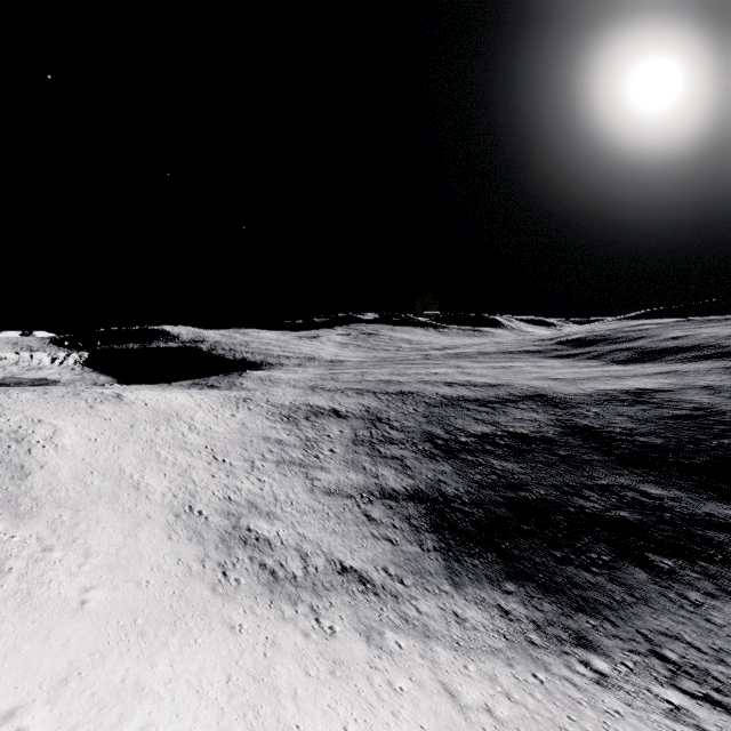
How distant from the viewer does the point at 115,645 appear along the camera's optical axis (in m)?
19.2

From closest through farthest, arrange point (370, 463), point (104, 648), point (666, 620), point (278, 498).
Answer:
point (104, 648), point (666, 620), point (278, 498), point (370, 463)

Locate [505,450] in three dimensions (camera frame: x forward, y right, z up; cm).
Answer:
(5312, 2034, -1237)

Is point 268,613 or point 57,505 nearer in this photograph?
point 268,613

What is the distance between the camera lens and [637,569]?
30.0 meters

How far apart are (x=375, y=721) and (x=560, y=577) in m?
20.3

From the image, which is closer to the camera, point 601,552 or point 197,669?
point 197,669

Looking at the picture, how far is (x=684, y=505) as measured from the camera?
36.9m

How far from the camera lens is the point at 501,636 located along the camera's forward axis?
83.7 feet

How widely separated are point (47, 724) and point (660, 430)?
67.2m

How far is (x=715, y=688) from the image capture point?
20547 millimetres

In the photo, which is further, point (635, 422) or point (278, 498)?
point (635, 422)

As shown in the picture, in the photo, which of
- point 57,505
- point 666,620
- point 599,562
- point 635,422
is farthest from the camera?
point 635,422

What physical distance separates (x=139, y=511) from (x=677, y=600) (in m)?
42.9

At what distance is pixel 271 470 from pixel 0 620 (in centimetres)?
2745

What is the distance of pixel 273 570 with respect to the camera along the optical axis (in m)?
29.2

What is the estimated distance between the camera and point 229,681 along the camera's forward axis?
61.9 feet

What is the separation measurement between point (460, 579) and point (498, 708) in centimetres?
1201

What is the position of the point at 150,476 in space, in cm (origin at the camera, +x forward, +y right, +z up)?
(3688, -2172, -1124)

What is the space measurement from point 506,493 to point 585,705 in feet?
76.8

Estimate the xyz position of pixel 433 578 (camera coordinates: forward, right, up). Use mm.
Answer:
(31453, 5848, -18331)

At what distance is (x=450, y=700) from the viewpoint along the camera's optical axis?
19781mm

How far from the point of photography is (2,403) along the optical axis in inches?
1656
